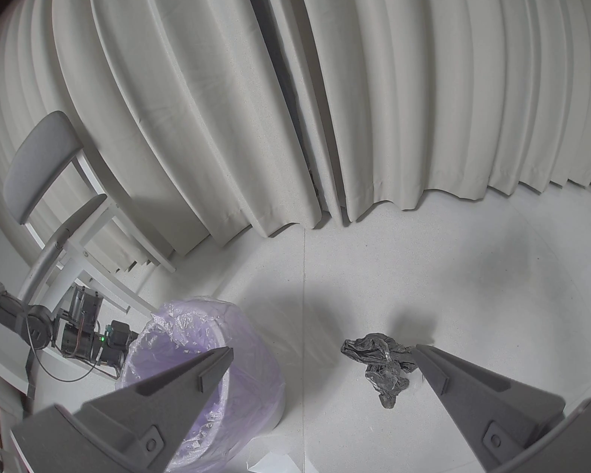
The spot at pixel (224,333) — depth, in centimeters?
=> 22.3 cm.
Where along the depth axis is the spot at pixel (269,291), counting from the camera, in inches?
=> 21.5 in.
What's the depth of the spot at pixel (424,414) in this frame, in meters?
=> 0.214 m.
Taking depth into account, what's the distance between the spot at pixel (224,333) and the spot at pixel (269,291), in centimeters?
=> 32.7 cm.
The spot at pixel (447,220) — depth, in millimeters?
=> 510 mm.
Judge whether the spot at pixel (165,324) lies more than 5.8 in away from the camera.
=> Yep.
